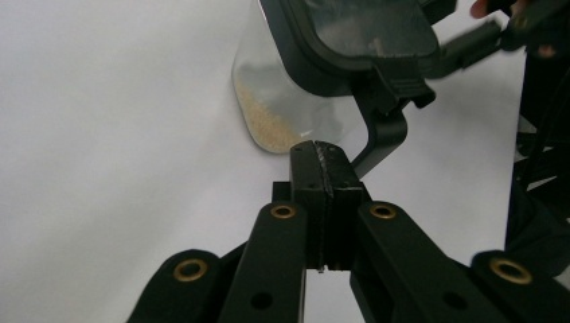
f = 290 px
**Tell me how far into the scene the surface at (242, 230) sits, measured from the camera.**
15.9 centimetres

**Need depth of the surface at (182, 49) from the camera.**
18.9 centimetres

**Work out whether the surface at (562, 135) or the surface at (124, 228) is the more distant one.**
The surface at (562, 135)

